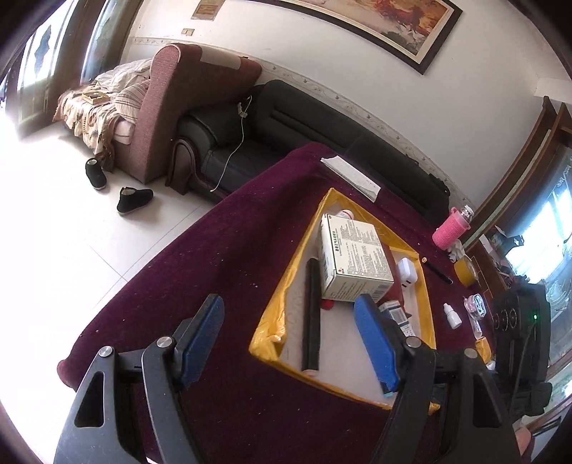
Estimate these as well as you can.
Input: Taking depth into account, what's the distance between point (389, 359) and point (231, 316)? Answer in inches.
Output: 5.7 inches
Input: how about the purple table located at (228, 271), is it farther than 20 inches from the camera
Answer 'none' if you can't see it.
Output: no
